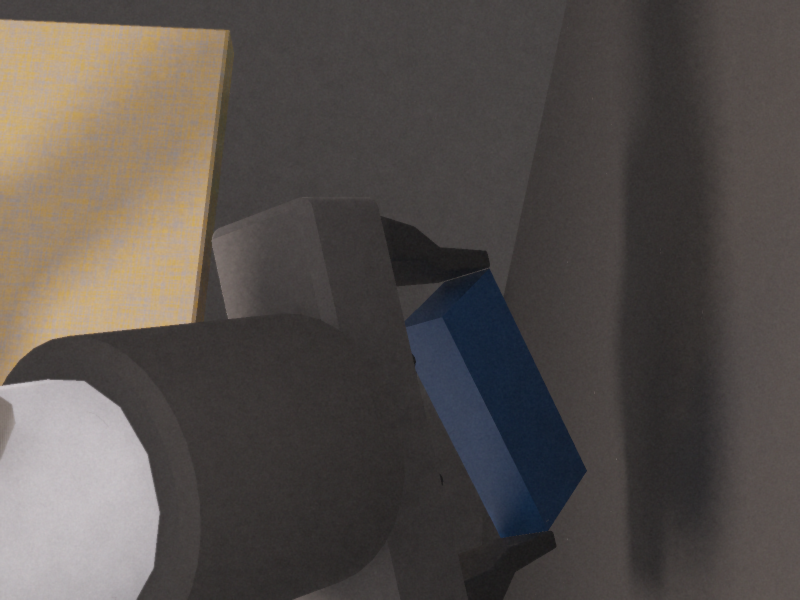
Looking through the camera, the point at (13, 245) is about 73.3 centimetres away.
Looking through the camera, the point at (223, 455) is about 27.5 centimetres away.
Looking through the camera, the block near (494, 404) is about 40.7 centimetres away.
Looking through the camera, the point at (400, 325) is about 36.2 centimetres away.
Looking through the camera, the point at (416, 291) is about 141.4 centimetres away.
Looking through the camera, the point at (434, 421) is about 135.8 centimetres away.
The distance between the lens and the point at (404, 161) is 147.4 centimetres.
